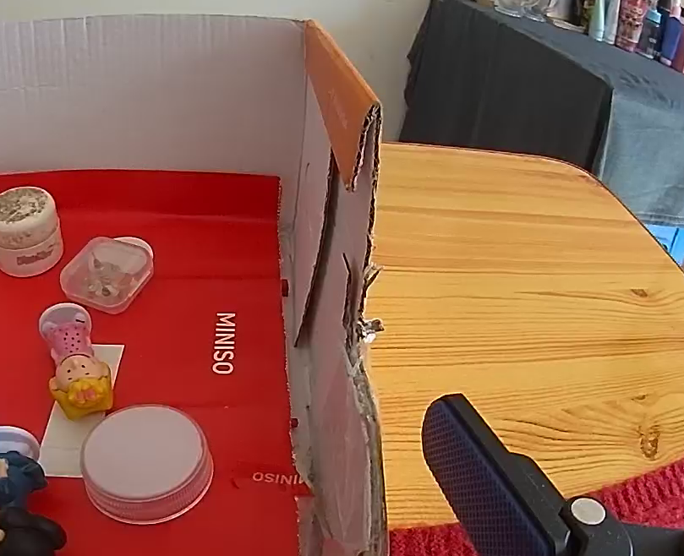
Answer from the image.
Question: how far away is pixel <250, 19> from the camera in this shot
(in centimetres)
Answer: The depth is 20.8 centimetres.

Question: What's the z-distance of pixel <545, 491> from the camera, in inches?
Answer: Maybe 3.1 inches.

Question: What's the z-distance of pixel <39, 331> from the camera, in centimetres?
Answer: 18.7 centimetres or so.

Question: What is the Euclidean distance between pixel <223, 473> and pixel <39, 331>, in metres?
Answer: It's about 0.103 metres.

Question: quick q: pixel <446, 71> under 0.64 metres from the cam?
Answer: no

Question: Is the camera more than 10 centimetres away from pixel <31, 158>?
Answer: yes

